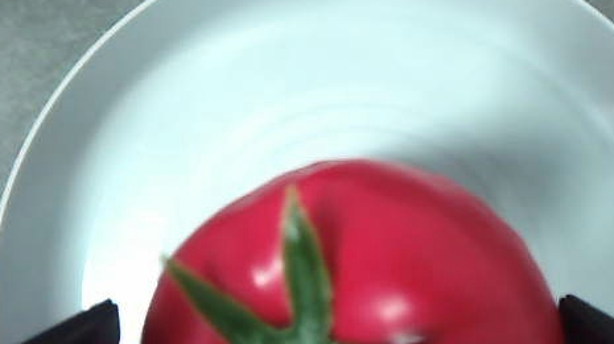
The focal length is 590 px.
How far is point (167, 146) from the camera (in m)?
0.167
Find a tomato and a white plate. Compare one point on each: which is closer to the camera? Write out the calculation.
Tomato: at (351, 334), depth: about 8.4 cm
White plate: at (428, 53), depth: about 16.9 cm
Depths: 8.4 < 16.9
Closer to the camera: tomato
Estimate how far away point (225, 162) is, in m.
0.167
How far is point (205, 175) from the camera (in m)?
0.166
